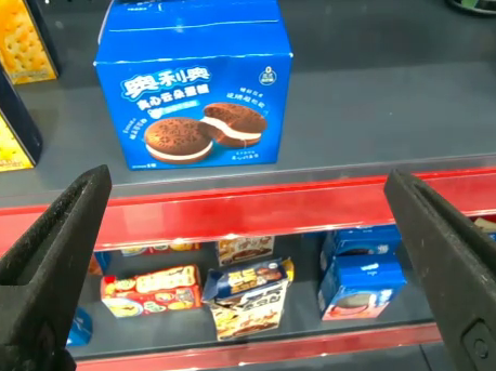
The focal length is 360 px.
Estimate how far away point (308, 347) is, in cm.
61.4
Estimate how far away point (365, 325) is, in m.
0.61
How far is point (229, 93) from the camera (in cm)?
22.3
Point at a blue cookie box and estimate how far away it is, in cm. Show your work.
Position in the image: (192, 54)
Opposite edges: (101, 84), (287, 84)
Span in pixels = 287 - 101 = 186 px
Physical span: about 11.3 cm
Distance = focal length * physical span / span in pixels = 360 * 11.3 / 186 = 21.9 cm
